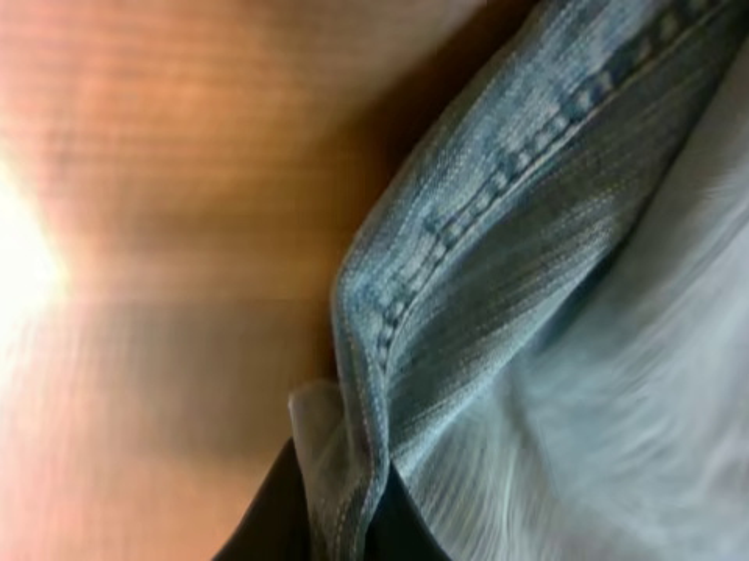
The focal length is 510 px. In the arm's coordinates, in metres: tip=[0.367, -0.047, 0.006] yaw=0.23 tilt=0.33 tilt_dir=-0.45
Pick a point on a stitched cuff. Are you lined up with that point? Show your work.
Stitched cuff: at (423, 245)
Going straight down, the gripper lands at: (319, 412)
Error right in the picture ≈ 0.019 m
Error up in the picture ≈ 0.038 m
Picture right, in the arm's axes = (cos(yaw), sin(yaw)) = (cos(0.23), sin(0.23)) = (0.974, 0.228)
Picture up, in the arm's axes = (-sin(yaw), cos(yaw)) = (-0.228, 0.974)
Move = error right × picture right + error up × picture up = 0.019 × (0.974, 0.228) + 0.038 × (-0.228, 0.974) = (0.010, 0.041) m
Target = tip + move = (0.367, -0.047) + (0.010, 0.041) = (0.377, -0.006) m
Distance to move = √(0.010² + 0.041²) = 0.042 m
Lined up (within 0.02 m)? 0.042 ≥ 0.02, so no
